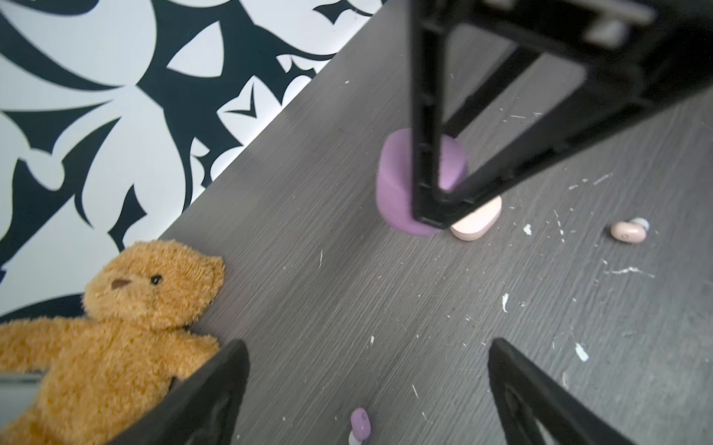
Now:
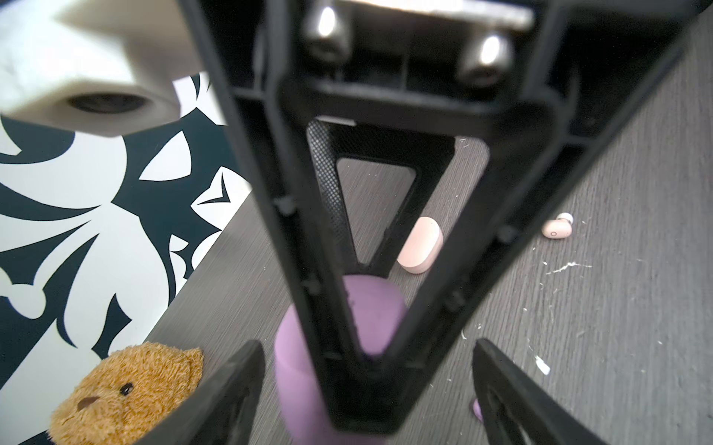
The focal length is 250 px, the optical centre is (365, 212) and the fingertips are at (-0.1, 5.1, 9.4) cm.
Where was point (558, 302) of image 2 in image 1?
[610, 300]
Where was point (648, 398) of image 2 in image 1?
[681, 402]
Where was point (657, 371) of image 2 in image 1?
[696, 382]
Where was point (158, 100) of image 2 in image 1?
out of view
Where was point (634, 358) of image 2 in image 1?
[677, 367]
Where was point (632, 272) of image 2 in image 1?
[696, 291]
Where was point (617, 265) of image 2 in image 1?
[682, 281]
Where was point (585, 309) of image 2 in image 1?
[637, 313]
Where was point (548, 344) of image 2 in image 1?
[591, 335]
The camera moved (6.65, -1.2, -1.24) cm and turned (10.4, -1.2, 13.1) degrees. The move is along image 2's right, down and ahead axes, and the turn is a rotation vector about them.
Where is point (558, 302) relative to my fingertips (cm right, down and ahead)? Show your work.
In image 1: (610, 300)
Lens distortion: small
Corrected for the turn = (610, 300) rotated by (-10.4, 1.2, -13.1) degrees = (657, 291)
Shift in x = 657 - 558 = 99 px
Pixels from centre = 657 - 365 = 292 px
Depth = (focal length * move right - pixels from centre * move ahead) / shift = (250 * 6.65 - 292 * (-1.24)) / 99 = (1662.5 - (-362.08)) / 99 = 2024.58 / 99 = 20.5 cm
Right of the camera: about 15.8 cm
Down from the camera: about 6.9 cm
Offset = (right, down, depth) - fingertips = (15.8, 6.9, 20.5) - (-0.1, 5.1, 9.4) = (15.9, 1.8, 11.1) cm
Would the fingertips close on that exact spot? no
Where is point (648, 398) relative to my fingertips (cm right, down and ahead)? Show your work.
In image 1: (681, 402)
Lens distortion: small
Corrected for the turn = (681, 402) rotated by (-10.4, 1.2, -13.1) degrees = (791, 394)
Shift in x = 791 - 648 = 143 px
Pixels from centre = 791 - 365 = 426 px
Depth = (focal length * move right - pixels from centre * move ahead) / shift = (250 * 6.65 - 426 * (-1.24)) / 143 = (1662.5 - (-528.24)) / 143 = 2190.74 / 143 = 15.3 cm
Right of the camera: about 17.4 cm
Down from the camera: about 10.8 cm
Offset = (right, down, depth) - fingertips = (17.4, 10.8, 15.3) - (-0.1, 5.1, 9.4) = (17.5, 5.7, 5.9) cm
Would the fingertips close on that exact spot? no
